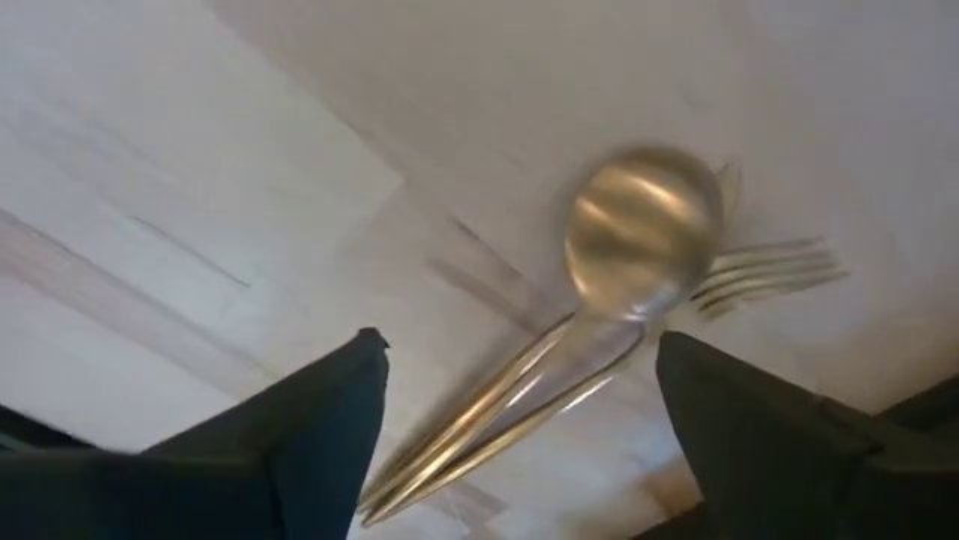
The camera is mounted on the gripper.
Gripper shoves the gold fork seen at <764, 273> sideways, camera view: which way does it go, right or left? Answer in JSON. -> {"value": "right"}
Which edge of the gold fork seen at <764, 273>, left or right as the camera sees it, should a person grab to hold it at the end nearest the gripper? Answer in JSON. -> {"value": "left"}
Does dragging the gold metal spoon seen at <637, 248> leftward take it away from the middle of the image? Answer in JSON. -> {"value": "no"}
